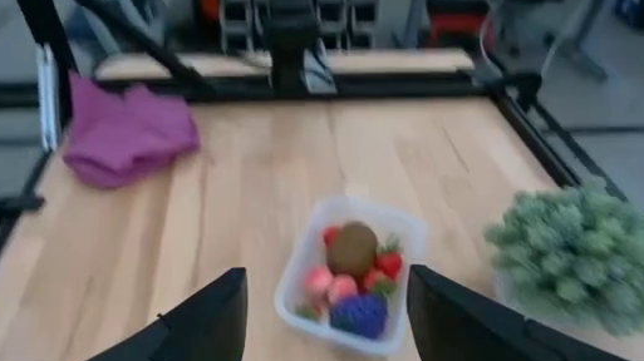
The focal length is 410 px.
**Question:** Given a 10 centimetres finger opening, is the brown kiwi too wide? Write 1 for yes and 0 for no.
**Answer:** 0

**Question:** In the wrist camera's frame, what's the left/right, up/down and forward/back translation from the red strawberry at (328, 235) to the brown kiwi at (353, 247)? Roughly is fine.
**Answer:** right by 2 centimetres / down by 1 centimetre / back by 4 centimetres

